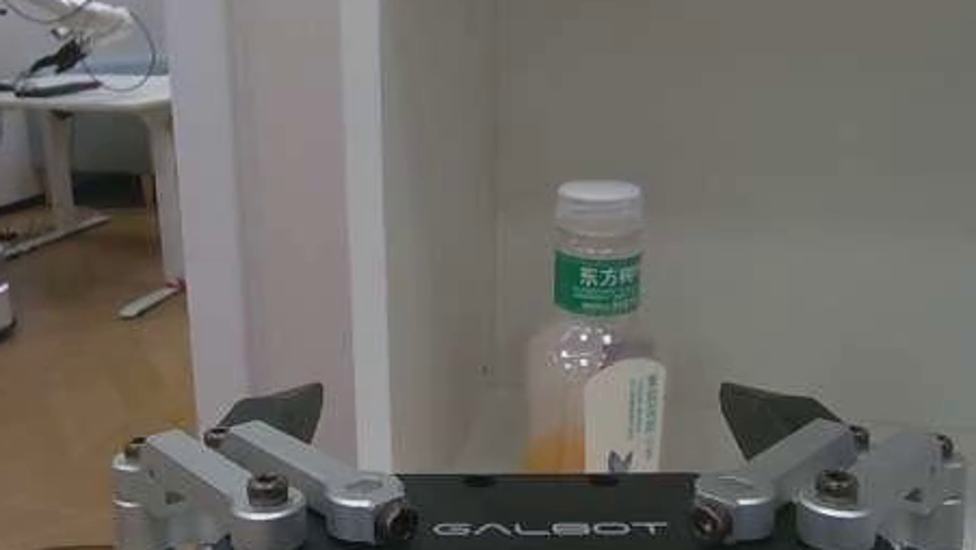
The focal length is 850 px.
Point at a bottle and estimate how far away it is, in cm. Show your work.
Pixel: (594, 332)
Endpoints: (542, 326), (641, 326)
Apparent size = 641 − 542 = 99 px
Real size ≈ 4.7 cm
Depth = focal length × real size / apparent size = 850 × 4.7 / 99 = 40.4 cm
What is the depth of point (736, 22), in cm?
55.8
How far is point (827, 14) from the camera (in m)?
0.544
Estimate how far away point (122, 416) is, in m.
2.157
